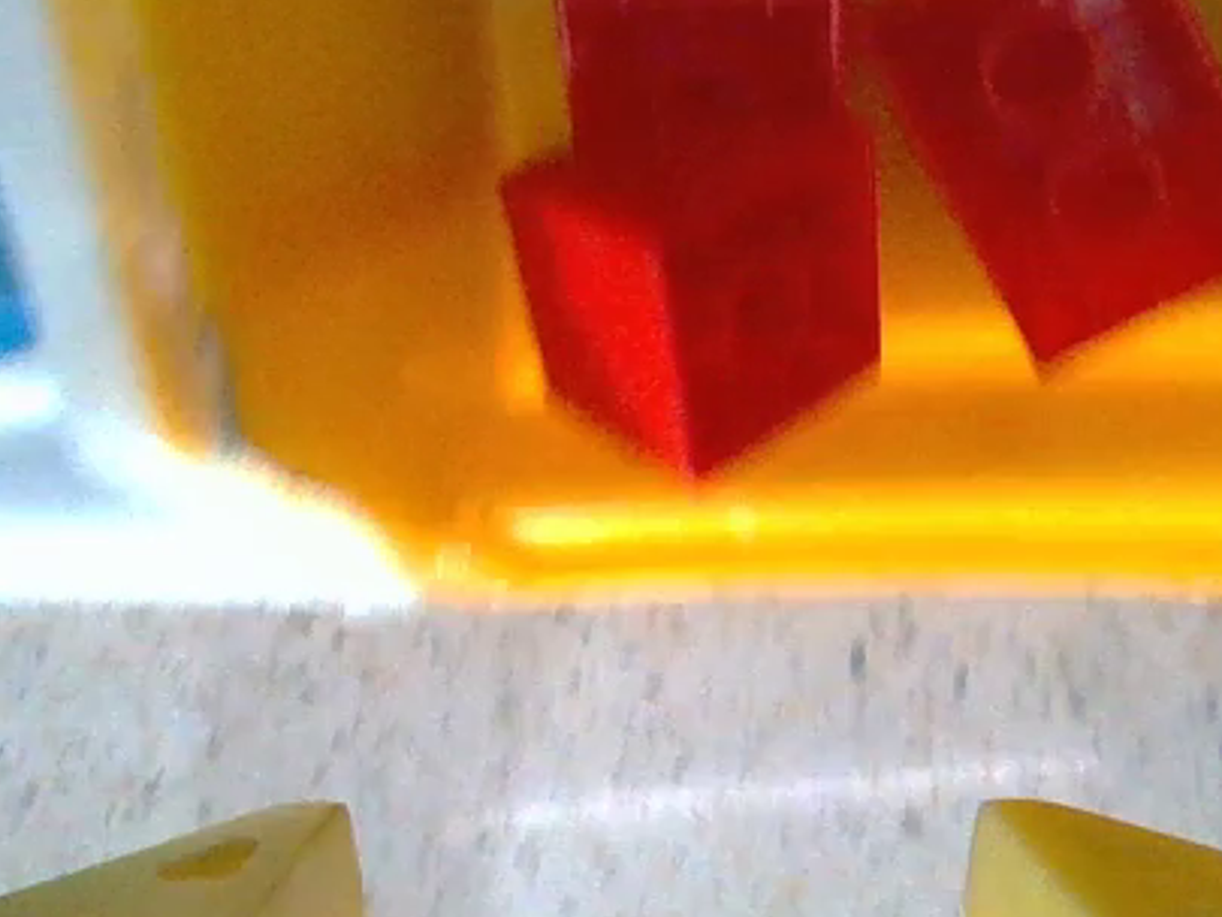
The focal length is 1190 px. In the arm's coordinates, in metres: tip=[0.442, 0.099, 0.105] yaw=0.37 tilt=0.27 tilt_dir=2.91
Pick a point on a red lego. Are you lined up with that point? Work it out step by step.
Red lego: at (1084, 140)
Spot straight below the gripper: (758, 574)
Error right in the picture ≈ 0.034 m
Error up in the picture ≈ 0.051 m
Picture right, in the arm's axes = (cos(yaw), sin(yaw)) = (cos(0.37), sin(0.37)) = (0.932, 0.362)
Picture up, in the arm's axes = (-sin(yaw), cos(yaw)) = (-0.362, 0.932)
Move = error right × picture right + error up × picture up = 0.034 × (0.932, 0.362) + 0.051 × (-0.362, 0.932) = (0.013, 0.060) m
Goal = tip + move = (0.442, 0.099) + (0.013, 0.060) = (0.455, 0.159) m
Length of the move = √(0.013² + 0.060²) = 0.061 m
Lined up (within 0.02 m)? 0.061 ≥ 0.02, so no
